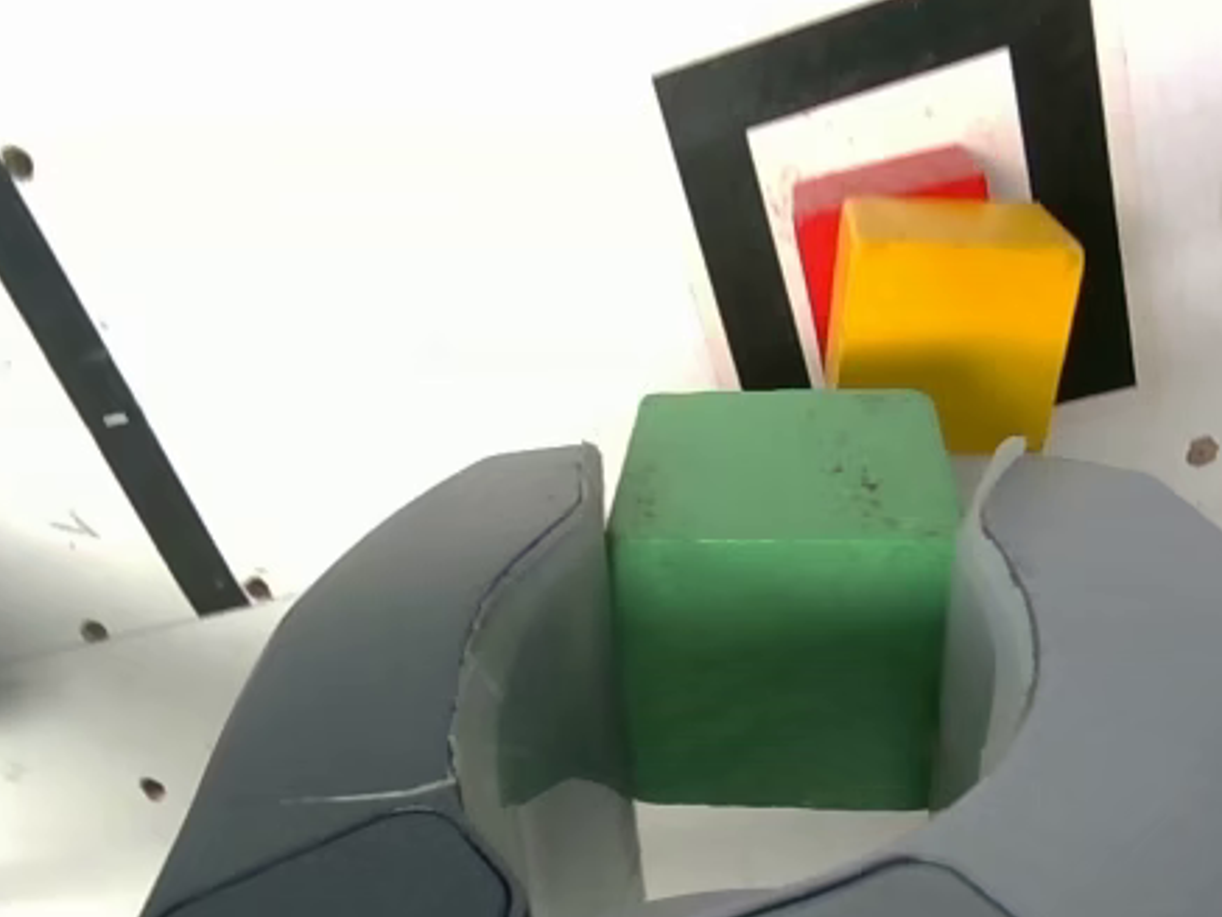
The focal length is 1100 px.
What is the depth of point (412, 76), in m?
0.26
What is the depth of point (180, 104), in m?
0.27
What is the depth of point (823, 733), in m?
0.12
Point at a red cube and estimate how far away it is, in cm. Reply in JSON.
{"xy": [946, 171], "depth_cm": 23.0}
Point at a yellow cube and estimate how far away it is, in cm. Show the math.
Position in the image: (957, 294)
Edge pixels: (831, 316), (1066, 333)
Apparent size = √((1066 - 831)² + (333 - 316)²) = 236 px
Physical size ≈ 4.2 cm
Distance = focal length · physical size / apparent size = 1100 · 4.2 / 236 = 19.6 cm
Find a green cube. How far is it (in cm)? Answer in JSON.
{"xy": [778, 703], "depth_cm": 11.8}
